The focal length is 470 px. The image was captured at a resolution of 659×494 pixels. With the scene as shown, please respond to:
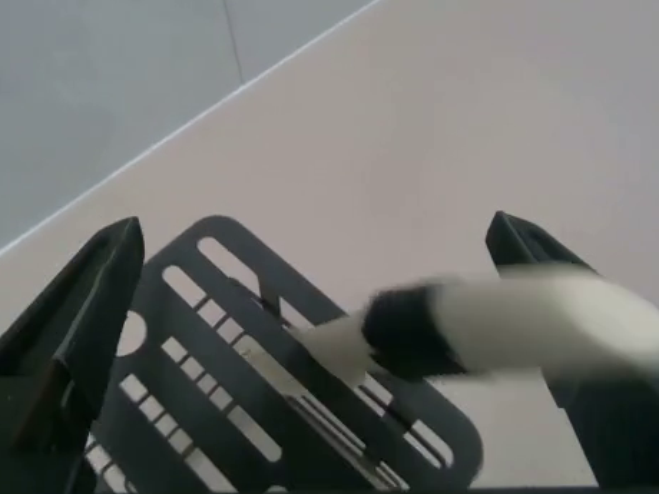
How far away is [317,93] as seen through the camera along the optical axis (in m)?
0.62

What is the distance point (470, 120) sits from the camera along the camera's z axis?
1.923ft

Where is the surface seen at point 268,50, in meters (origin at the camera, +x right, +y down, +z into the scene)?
(-0.083, -0.264, 0.631)

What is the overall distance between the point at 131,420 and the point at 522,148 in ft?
1.73

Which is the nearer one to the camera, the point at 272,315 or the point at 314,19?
the point at 272,315

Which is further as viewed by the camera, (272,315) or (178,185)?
(178,185)

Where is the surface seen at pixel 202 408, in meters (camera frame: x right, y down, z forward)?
(-0.043, 0.054, 0.153)

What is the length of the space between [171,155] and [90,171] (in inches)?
3.76

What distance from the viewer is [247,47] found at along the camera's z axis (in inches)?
23.48

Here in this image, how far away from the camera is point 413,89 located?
23.80 inches

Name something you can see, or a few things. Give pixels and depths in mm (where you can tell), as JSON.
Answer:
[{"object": "handle", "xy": [515, 325]}, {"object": "slotted top plate", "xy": [214, 361], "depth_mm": 163}]

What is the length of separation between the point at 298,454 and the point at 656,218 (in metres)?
0.48

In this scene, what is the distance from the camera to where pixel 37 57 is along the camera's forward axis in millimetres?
408

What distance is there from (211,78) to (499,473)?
1.685ft

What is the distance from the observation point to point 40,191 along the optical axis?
47.9 centimetres

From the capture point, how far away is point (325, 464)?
5.72 inches

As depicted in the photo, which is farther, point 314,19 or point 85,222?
point 314,19

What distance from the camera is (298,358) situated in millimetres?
165
